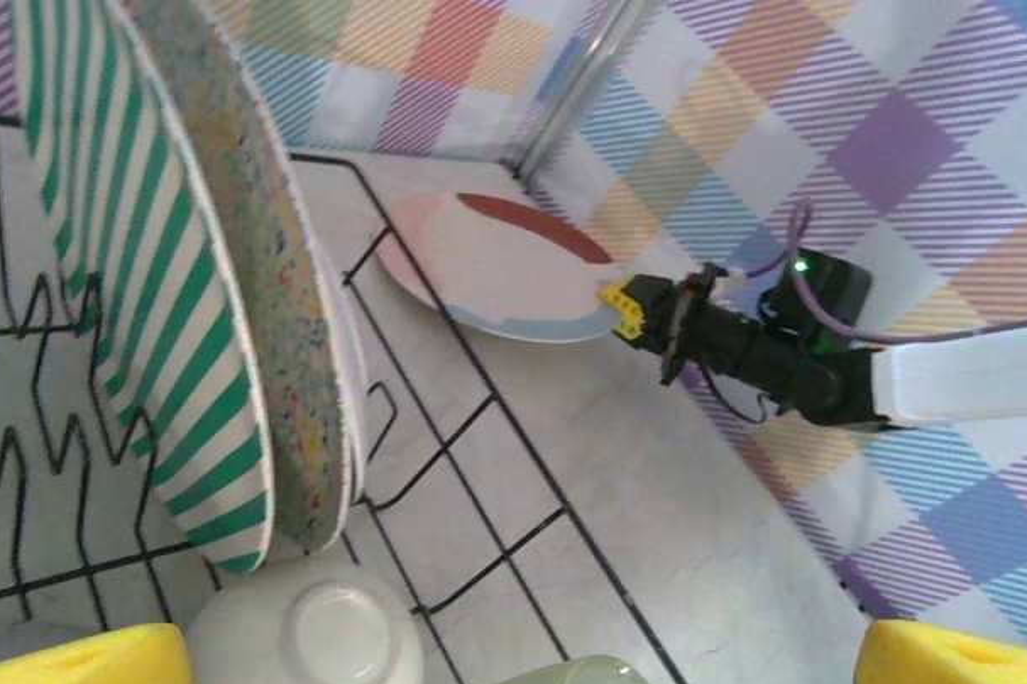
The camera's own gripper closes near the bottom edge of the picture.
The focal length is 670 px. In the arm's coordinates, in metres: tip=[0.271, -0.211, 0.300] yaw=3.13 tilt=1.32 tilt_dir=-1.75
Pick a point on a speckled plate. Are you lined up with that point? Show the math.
Speckled plate: at (281, 322)
Spot straight below the gripper: below the picture
Error right in the picture ≈ -0.045 m
Error up in the picture ≈ 0.180 m
Picture right, in the arm's axes = (cos(yaw), sin(yaw)) = (cos(3.13), sin(3.13)) = (-1.000, 0.012)
Picture up, in the arm's axes = (-sin(yaw), cos(yaw)) = (-0.012, -1.000)
Move = error right × picture right + error up × picture up = -0.045 × (-1.000, 0.012) + 0.180 × (-0.012, -1.000) = (0.043, -0.181) m
Goal = tip + move = (0.271, -0.211) + (0.043, -0.181) = (0.314, -0.392) m
Distance to move = √(0.043² + (-0.181)²) = 0.186 m
Lined up (within 0.02 m)? 0.186 ≥ 0.02, so no
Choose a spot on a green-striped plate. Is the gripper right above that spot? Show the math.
Green-striped plate: at (146, 288)
Spot straight below the gripper: below the picture
Error right in the picture ≈ -0.096 m
Error up in the picture ≈ 0.178 m
Picture right, in the arm's axes = (cos(yaw), sin(yaw)) = (cos(3.13), sin(3.13)) = (-1.000, 0.012)
Picture up, in the arm's axes = (-sin(yaw), cos(yaw)) = (-0.012, -1.000)
Move = error right × picture right + error up × picture up = -0.096 × (-1.000, 0.012) + 0.178 × (-0.012, -1.000) = (0.094, -0.179) m
Goal = tip + move = (0.271, -0.211) + (0.094, -0.179) = (0.365, -0.390) m
Distance to move = √(0.094² + (-0.179)²) = 0.202 m
Lined up (within 0.02 m)? 0.202 ≥ 0.02, so no
